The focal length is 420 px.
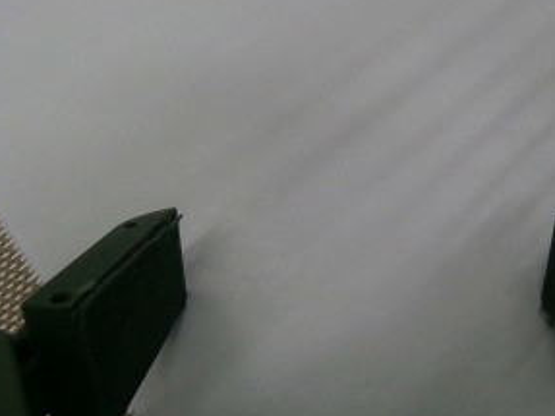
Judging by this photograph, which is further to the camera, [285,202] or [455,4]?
[455,4]

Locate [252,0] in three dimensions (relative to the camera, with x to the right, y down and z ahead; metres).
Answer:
(-0.008, -0.067, 0.138)

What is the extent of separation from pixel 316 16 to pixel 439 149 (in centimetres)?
6.0

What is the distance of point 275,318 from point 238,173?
40 millimetres

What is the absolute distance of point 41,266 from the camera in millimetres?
109

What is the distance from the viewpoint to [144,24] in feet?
0.452

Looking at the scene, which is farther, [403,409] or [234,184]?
[234,184]

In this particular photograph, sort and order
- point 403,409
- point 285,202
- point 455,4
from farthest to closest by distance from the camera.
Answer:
point 455,4 > point 285,202 > point 403,409

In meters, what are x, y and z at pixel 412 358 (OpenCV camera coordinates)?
(0.031, 0.034, 0.092)

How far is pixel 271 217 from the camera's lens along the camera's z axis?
0.109 meters

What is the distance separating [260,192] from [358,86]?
44 millimetres

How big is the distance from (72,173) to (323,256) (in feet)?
0.233

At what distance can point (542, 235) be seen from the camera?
0.100 m

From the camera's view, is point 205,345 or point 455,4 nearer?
point 205,345

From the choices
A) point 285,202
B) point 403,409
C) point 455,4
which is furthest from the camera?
point 455,4

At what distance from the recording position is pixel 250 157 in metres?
0.116

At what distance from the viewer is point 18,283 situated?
10.8cm

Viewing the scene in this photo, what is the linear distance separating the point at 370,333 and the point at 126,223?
0.058 meters

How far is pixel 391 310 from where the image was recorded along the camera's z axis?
0.097m

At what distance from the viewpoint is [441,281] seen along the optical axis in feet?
0.322

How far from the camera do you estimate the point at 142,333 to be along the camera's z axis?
0.077 meters

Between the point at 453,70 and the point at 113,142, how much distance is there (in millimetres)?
101

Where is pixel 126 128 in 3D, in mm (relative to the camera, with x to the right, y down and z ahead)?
(-42, -22, 123)
